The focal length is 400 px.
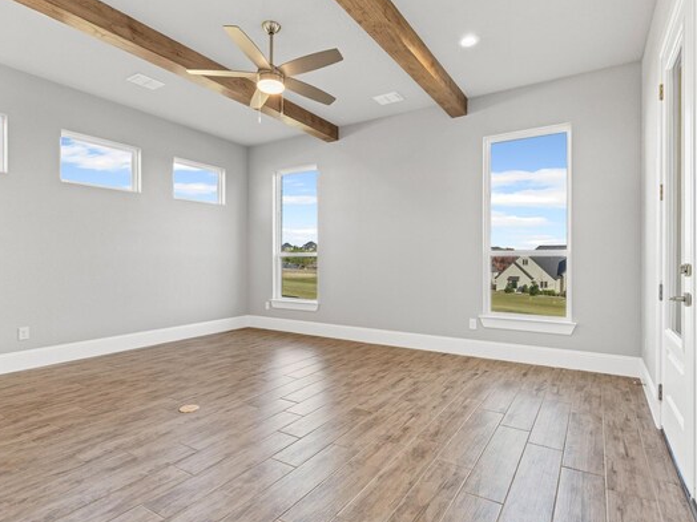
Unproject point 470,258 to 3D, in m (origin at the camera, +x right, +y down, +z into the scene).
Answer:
(1.43, -0.03, 4.67)

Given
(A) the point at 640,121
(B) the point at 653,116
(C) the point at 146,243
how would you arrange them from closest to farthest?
(B) the point at 653,116 < (A) the point at 640,121 < (C) the point at 146,243

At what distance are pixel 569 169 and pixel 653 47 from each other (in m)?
1.34

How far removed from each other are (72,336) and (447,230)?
14.8ft

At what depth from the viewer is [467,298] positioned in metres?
4.67

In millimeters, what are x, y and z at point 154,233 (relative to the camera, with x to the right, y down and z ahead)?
(-2619, -380, 5333)

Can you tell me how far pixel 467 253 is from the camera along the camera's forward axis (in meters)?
4.69

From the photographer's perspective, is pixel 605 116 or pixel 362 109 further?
pixel 362 109

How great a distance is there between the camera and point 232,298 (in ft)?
21.2

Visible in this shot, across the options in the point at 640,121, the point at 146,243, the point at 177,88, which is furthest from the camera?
the point at 146,243

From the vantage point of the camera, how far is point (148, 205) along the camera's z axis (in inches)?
207

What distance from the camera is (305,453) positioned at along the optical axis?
2.32 m

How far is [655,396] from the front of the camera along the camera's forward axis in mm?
2766

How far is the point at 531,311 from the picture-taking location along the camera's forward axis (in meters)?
4.40

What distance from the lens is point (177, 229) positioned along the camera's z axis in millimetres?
5618

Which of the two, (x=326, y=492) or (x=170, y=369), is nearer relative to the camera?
(x=326, y=492)

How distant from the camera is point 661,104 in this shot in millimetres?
2569

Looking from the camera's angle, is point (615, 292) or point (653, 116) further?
point (615, 292)

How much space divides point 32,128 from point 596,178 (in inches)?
230

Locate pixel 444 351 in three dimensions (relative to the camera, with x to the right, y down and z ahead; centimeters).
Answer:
(116, 108, 480)

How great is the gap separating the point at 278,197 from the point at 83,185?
273 centimetres

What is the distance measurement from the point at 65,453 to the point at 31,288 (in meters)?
2.61

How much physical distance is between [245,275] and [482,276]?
3.89 meters
